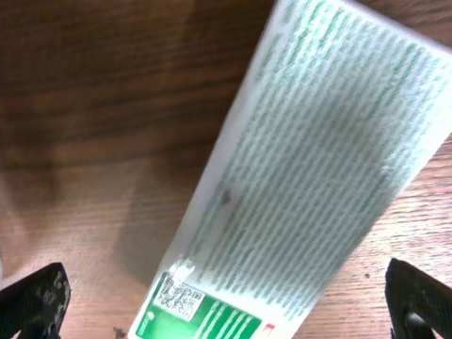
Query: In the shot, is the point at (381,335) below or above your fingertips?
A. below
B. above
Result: A
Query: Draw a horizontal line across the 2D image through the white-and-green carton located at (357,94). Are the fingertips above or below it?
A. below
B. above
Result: A
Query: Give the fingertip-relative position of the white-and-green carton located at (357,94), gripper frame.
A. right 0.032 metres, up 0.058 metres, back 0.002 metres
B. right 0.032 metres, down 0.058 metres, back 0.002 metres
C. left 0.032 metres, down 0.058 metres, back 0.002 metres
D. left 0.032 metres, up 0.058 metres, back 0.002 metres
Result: A
